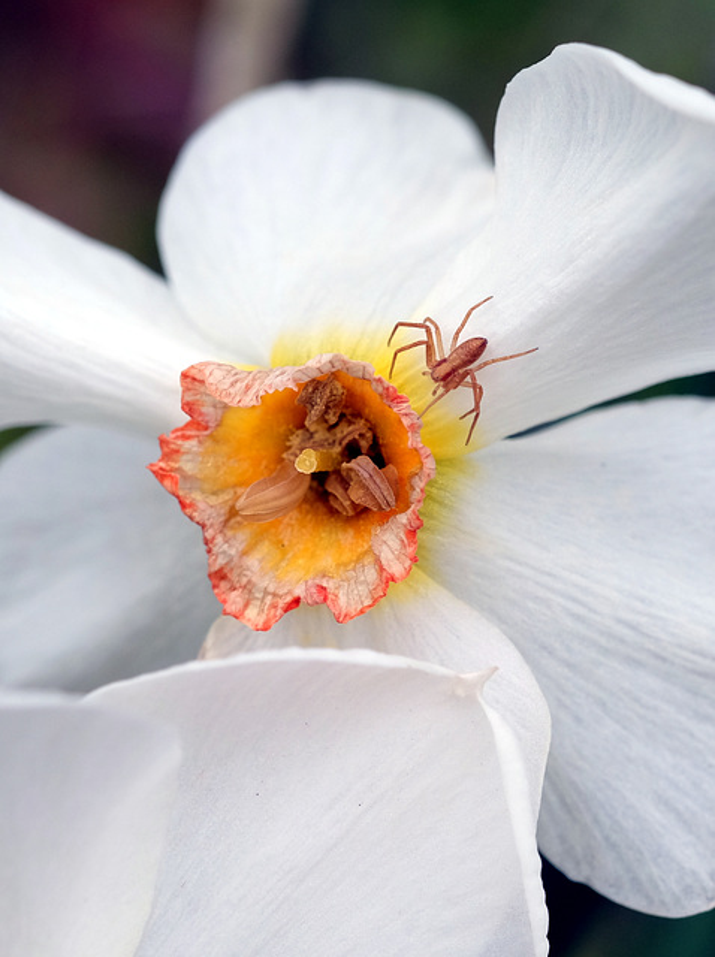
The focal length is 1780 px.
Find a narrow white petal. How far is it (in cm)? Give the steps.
Position in the image: (421, 640)
Edge pixels: (223, 616), (540, 694)
Span in pixels = √((540 − 223)² + (694 − 616)²) = 326 px
Real span ≈ 1.6 cm
Depth = focal length × real span ÷ span in pixels = 1780 × 1.6 ÷ 326 = 8.7 cm
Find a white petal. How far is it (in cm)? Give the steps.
Position in the image: (338, 811)
Edge pixels: (91, 699), (536, 865)
Span in pixels = √((536 − 91)² + (865 − 699)²) = 475 px
Real span ≈ 2.0 cm
Depth = focal length × real span ÷ span in pixels = 1780 × 2.0 ÷ 475 = 7.5 cm
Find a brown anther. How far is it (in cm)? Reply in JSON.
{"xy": [272, 495], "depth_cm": 8.6}
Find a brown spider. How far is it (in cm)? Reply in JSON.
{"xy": [452, 362], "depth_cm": 8.3}
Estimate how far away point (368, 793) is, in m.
0.08
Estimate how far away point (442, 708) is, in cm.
7.5
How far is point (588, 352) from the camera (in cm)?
8.2
